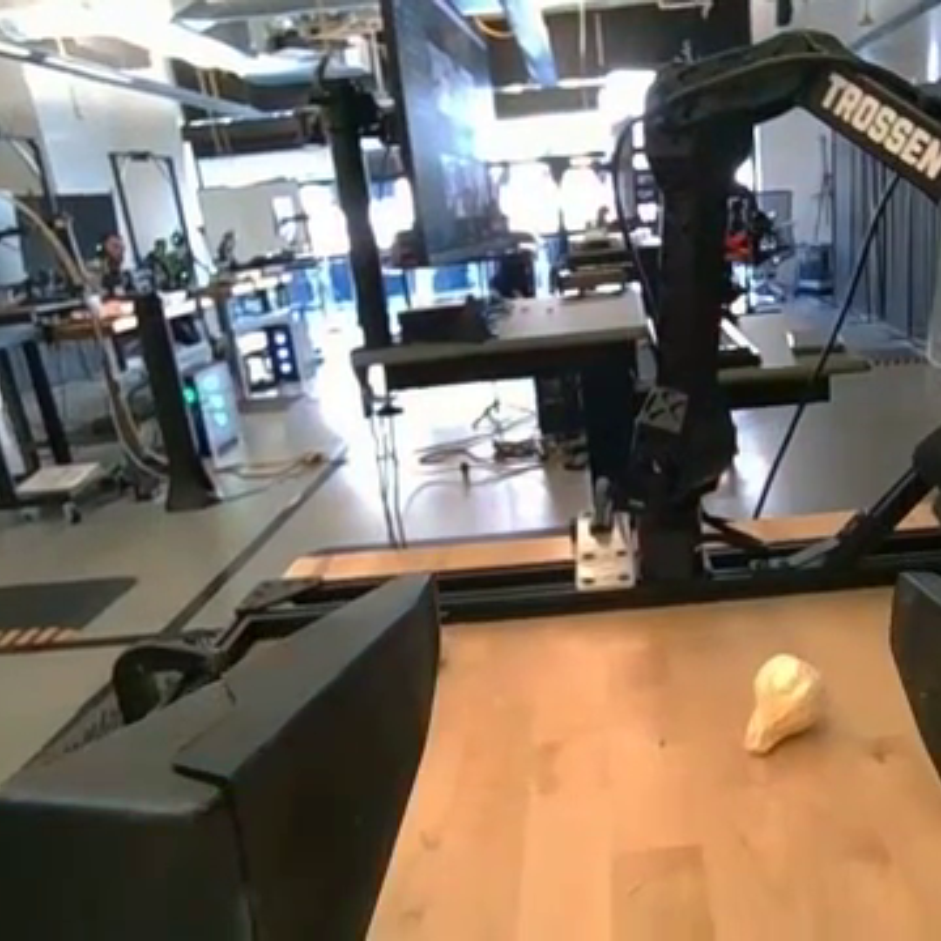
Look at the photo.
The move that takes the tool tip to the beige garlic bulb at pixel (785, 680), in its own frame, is 107 mm to the right, 238 mm down and 350 mm forward.
